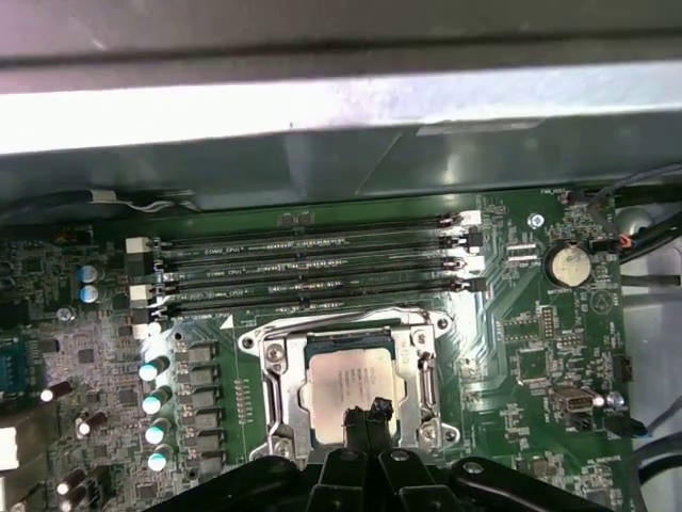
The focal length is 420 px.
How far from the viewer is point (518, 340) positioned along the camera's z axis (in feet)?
0.699

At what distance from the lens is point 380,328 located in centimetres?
20.2

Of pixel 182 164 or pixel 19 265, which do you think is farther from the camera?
pixel 19 265

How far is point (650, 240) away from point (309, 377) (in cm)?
19.6

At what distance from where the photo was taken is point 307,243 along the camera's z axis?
20.3 cm

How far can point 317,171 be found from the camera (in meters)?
0.136

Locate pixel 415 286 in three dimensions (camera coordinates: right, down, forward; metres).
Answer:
(0.037, 0.012, 0.207)

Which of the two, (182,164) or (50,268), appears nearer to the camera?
(182,164)

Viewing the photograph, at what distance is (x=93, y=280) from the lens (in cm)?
18.9

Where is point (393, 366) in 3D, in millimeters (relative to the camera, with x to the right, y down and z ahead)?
(26, 50, 201)

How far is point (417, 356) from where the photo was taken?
0.203 m

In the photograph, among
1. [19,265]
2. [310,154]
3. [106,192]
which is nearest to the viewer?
[310,154]

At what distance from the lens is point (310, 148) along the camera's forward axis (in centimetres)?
11.0

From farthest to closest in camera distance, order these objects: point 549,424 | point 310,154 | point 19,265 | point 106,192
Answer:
point 549,424, point 19,265, point 106,192, point 310,154

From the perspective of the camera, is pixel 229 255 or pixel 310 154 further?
pixel 229 255

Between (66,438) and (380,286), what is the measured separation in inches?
6.50

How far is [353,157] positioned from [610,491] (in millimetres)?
225

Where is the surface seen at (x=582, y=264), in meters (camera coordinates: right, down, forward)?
(0.121, 0.001, 0.209)

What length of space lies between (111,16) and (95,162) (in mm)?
77

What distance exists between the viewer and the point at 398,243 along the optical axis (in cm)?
20.5

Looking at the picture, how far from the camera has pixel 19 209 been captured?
0.137 meters

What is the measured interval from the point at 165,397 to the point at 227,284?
61 millimetres

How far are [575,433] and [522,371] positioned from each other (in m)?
0.044
